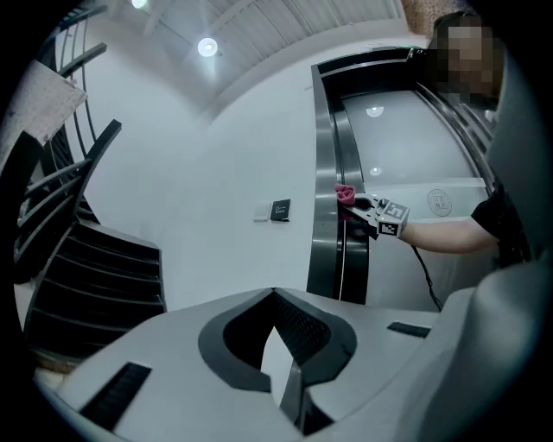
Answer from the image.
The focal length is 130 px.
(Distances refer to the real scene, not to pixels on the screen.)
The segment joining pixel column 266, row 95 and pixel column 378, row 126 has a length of 143.6 cm.
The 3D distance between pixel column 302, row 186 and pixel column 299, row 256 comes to 28.2 cm.
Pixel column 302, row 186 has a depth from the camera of 52.4 cm.
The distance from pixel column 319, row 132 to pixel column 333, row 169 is 25.0 cm.
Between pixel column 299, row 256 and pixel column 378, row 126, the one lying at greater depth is pixel column 378, row 126.
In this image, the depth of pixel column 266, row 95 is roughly 130.6 cm.
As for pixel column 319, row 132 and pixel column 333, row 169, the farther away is pixel column 319, row 132.
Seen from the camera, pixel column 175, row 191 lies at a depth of 146.2 cm.
